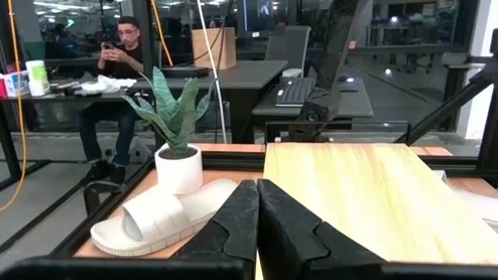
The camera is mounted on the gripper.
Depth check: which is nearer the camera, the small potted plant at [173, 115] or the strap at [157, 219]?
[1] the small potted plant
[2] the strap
[2]
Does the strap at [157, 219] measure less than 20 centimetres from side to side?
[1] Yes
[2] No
[1]
